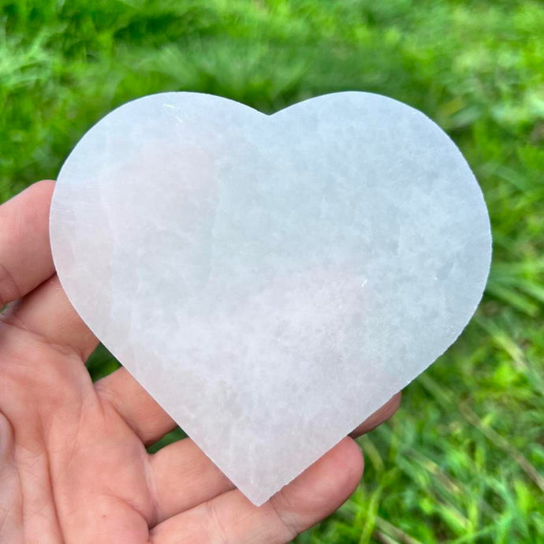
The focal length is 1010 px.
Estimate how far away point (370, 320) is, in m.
0.238
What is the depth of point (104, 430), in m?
0.257
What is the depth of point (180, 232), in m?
0.238
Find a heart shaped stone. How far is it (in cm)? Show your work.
Position in the image: (271, 262)
Endpoints: (54, 247), (482, 281)
Apparent span = √((482 − 54)² + (281 − 247)²) = 429 px
Physical span ≈ 10.2 cm
Depth = focal length × physical span ÷ apparent span = 1010 × 10.2 ÷ 429 = 24.0 cm
